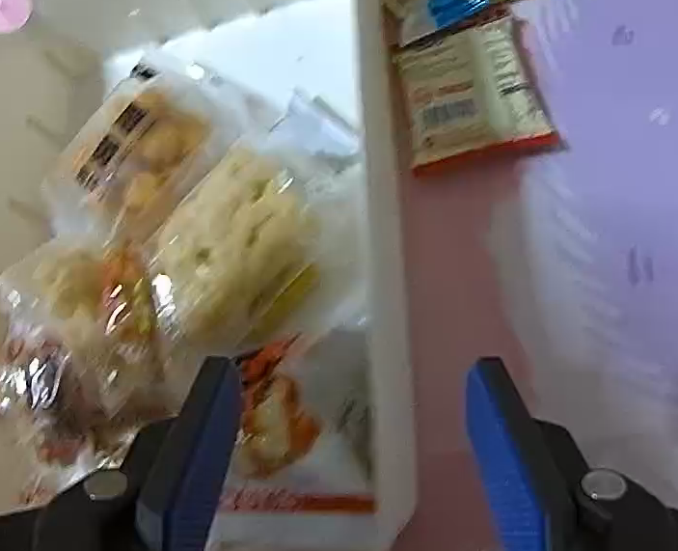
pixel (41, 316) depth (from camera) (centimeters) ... 25.5
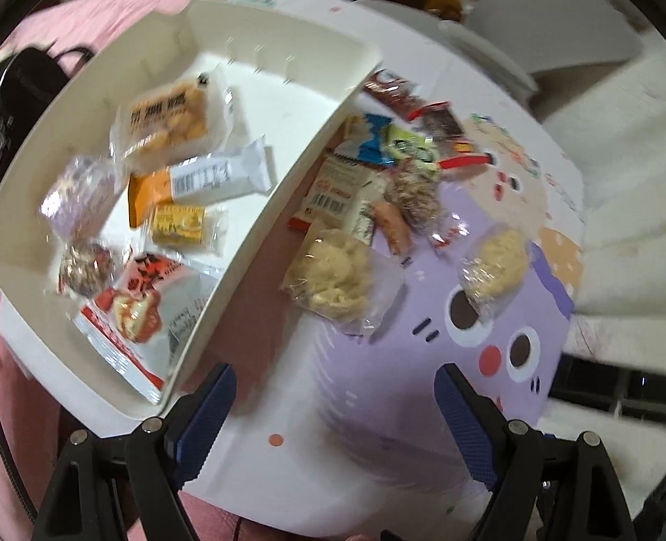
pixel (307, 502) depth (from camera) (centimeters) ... 20.8
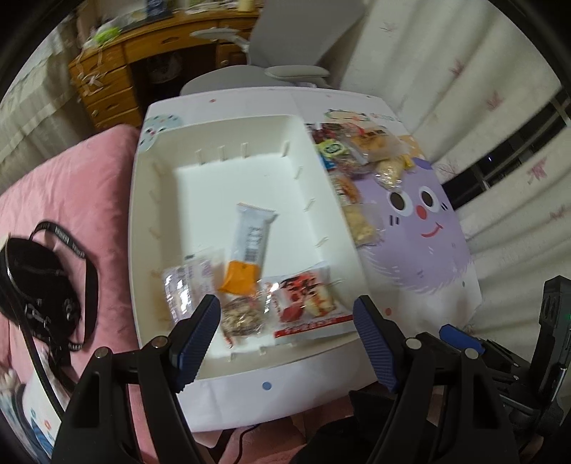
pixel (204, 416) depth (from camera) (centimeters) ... 22.0
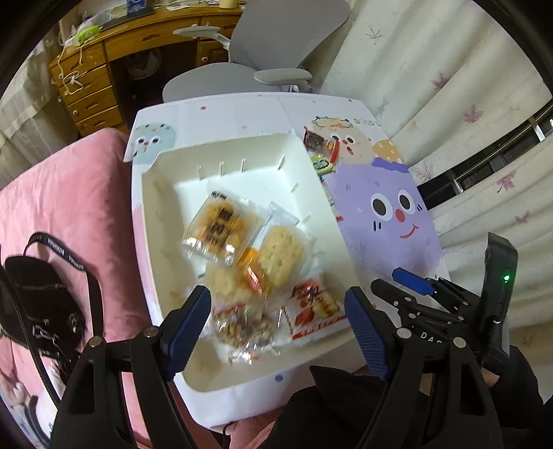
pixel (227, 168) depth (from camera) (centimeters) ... 34.9
